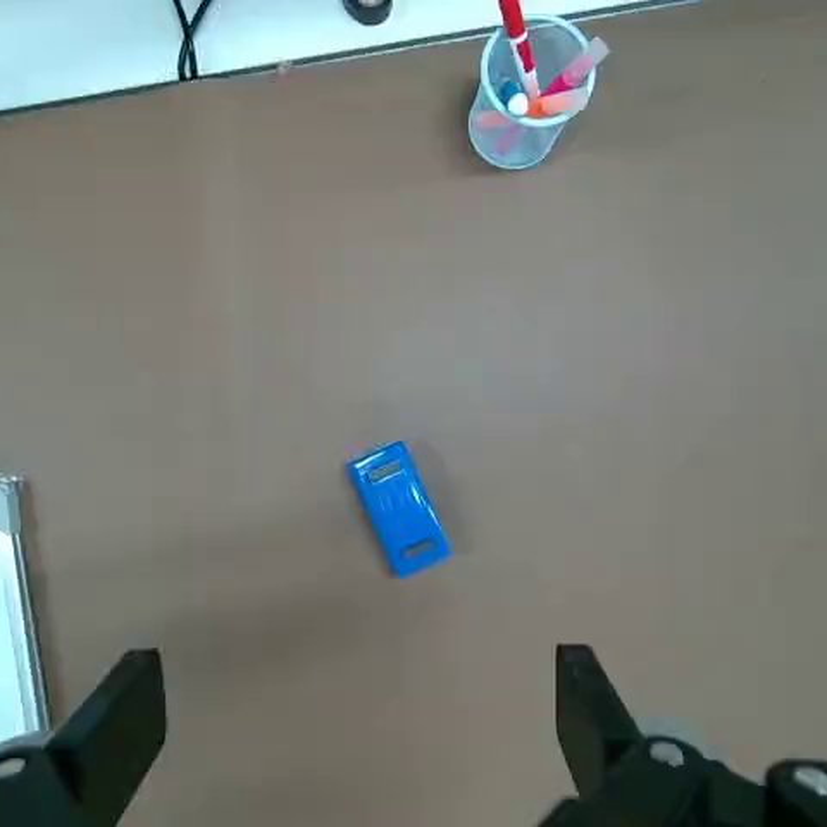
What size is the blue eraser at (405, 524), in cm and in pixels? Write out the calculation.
Actual size ≈ 10.8 cm
Opposite edges: (373, 450), (424, 567)
Size in the image = √((424 - 373)² + (567 - 450)²) = 128 px
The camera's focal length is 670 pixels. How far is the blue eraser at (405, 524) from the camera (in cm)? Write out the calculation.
Distance = focal length × actual size / size in the image = 670 × 10.8 / 128 = 56.5 cm
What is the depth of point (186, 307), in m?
0.598
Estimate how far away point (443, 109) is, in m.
0.605
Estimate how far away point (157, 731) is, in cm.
13.6
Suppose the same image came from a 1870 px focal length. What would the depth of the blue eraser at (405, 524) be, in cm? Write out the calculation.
Distance = focal length × actual size / size in the image = 1870 × 10.8 / 128 = 157.8 cm
